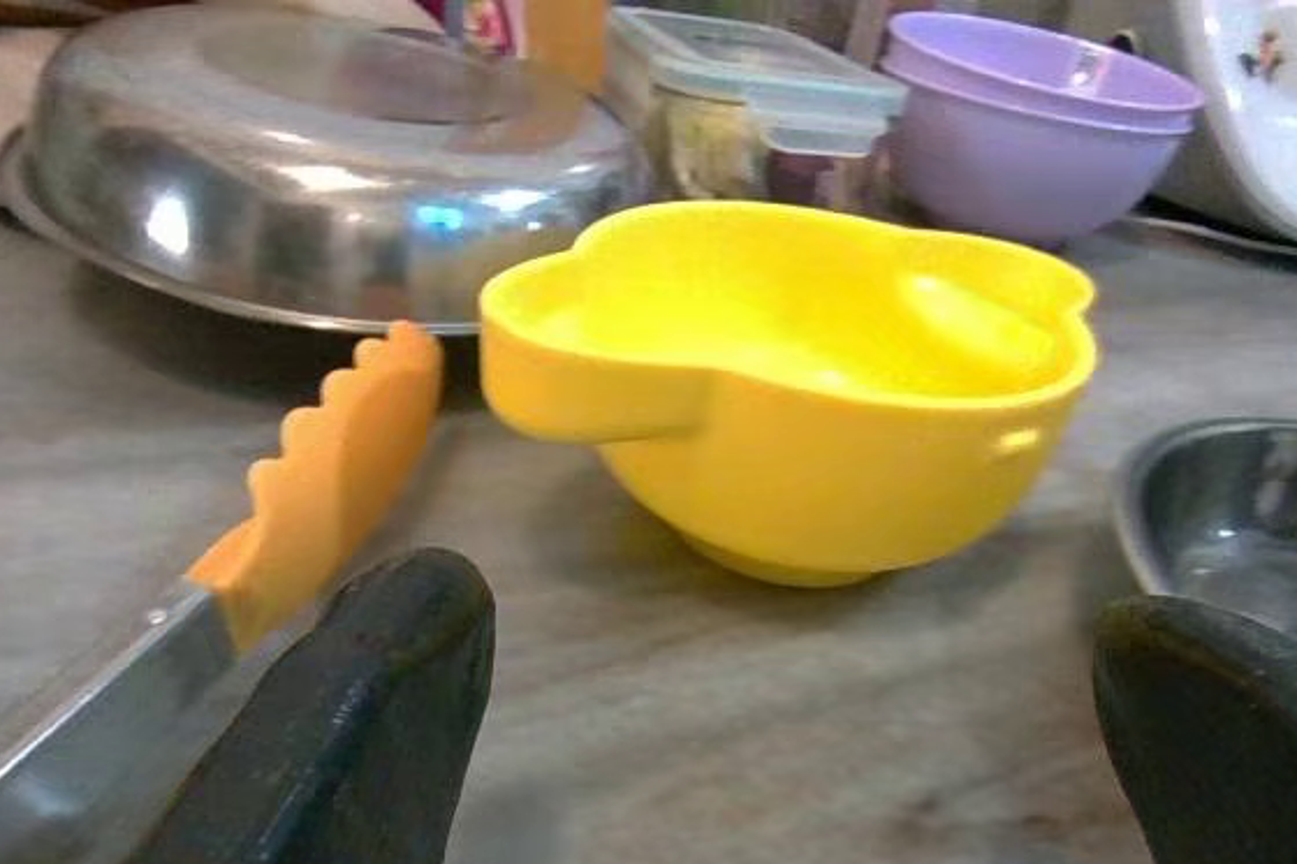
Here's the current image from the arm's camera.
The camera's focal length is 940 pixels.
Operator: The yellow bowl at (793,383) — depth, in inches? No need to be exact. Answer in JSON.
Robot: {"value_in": 6}
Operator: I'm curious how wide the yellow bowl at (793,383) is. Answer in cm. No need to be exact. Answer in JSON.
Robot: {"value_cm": 10}
